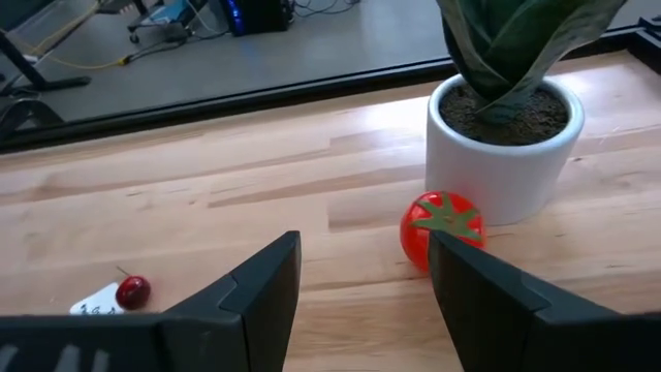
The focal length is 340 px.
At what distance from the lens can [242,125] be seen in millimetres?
386

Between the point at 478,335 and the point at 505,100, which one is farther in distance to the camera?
the point at 505,100

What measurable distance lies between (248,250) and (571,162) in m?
0.275

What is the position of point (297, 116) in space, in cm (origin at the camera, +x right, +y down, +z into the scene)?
(-4.4, -7.9, 38.1)

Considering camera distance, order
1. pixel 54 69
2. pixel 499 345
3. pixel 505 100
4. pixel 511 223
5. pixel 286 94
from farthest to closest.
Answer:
pixel 54 69 → pixel 286 94 → pixel 511 223 → pixel 505 100 → pixel 499 345

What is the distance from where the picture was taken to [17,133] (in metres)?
0.424

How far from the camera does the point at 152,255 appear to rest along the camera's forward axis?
283mm

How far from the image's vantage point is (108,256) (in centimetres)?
29.0

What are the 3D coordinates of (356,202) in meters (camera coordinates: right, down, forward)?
(0.017, 0.014, 0.285)

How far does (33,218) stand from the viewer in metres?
0.339

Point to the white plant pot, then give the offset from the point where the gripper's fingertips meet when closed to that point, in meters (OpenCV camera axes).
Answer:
(502, 155), offset (0.087, -0.036, 0.088)

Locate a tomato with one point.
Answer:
(441, 224)

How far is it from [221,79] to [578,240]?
2.349m

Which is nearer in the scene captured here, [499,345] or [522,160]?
[499,345]

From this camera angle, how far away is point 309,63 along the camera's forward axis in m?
2.192

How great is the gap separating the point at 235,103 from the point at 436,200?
0.279 meters

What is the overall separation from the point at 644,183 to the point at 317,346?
27.0 centimetres

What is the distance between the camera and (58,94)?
8.254 feet

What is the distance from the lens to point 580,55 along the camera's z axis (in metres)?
0.367
